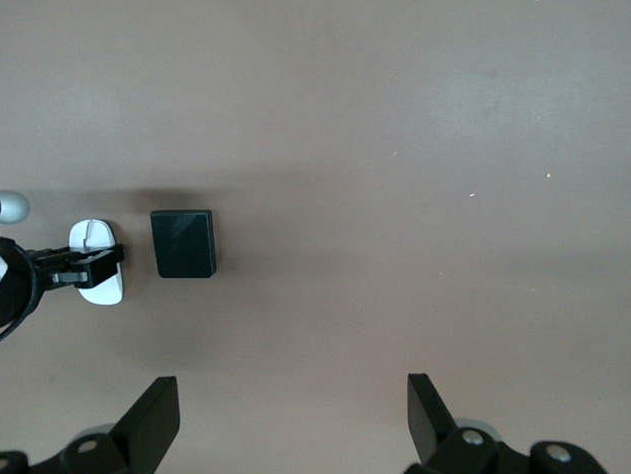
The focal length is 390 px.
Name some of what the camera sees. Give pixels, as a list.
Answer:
- mouse (103, 290)

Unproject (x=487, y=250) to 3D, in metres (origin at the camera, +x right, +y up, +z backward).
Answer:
(0.199, -0.016, -0.448)

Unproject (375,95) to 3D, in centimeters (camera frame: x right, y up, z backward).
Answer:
(6.5, 15.3, -42.1)

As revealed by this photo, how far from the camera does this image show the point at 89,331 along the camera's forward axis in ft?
1.751

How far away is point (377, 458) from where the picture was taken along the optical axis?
20.94 inches

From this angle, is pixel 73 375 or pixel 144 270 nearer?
pixel 144 270

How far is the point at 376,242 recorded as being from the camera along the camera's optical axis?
46.1 centimetres

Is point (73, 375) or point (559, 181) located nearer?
point (559, 181)

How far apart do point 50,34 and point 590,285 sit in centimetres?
68.3

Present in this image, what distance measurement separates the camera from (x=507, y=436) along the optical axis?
50.2 cm

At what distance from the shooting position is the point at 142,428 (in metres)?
0.118

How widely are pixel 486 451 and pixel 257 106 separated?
410 mm

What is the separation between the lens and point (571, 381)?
0.475 meters

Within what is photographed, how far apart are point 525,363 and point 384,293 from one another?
19.7cm

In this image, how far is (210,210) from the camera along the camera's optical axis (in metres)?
0.469

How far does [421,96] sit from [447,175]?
3.56 inches

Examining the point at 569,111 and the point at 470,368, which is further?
the point at 470,368

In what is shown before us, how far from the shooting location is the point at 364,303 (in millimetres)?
480
